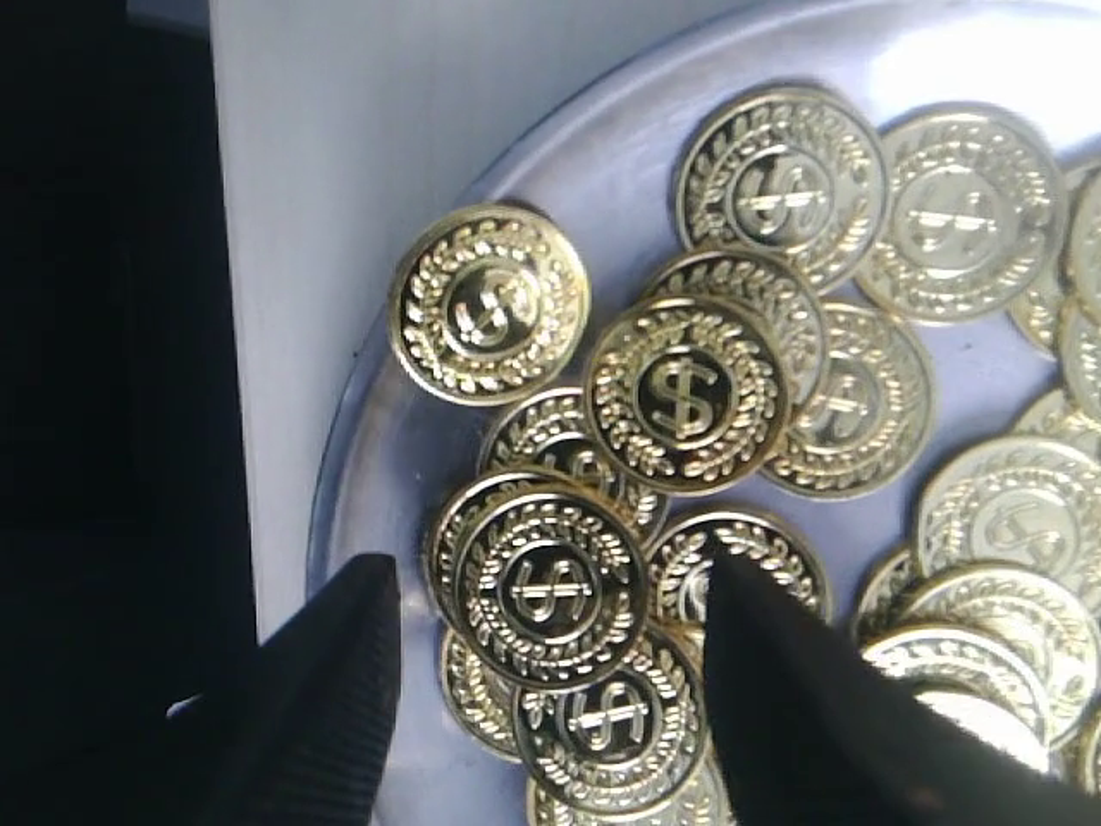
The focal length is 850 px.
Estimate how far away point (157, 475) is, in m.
0.338
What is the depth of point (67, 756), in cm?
32.0
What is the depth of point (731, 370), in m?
0.142
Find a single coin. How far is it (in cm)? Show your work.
Location: (492, 307)
Edge pixels: (398, 356), (575, 254)
Span in pixels = sqrt((575 - 398)^2 + (356 - 254)^2) = 204 px
Actual span: about 3.4 cm
Depth = focal length * actual span / span in pixels = 850 * 3.4 / 204 = 14.2 cm
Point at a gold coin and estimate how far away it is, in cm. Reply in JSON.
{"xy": [554, 584], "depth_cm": 14.7}
